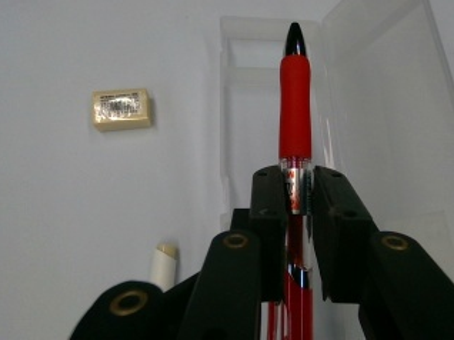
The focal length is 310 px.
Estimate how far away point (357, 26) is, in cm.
25.3
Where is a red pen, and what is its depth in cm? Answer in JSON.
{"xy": [291, 313], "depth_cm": 8.3}
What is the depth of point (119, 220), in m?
0.18
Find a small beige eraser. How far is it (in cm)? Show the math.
Position in the image: (122, 106)
Edges: (93, 112), (149, 107)
Span in the image = √((149 - 93)² + (112 - 107)²) = 56 px
Real span ≈ 3.3 cm
Distance from the camera = focal length × real span / span in the image = 310 × 3.3 / 56 = 18.3 cm
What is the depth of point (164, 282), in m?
0.16
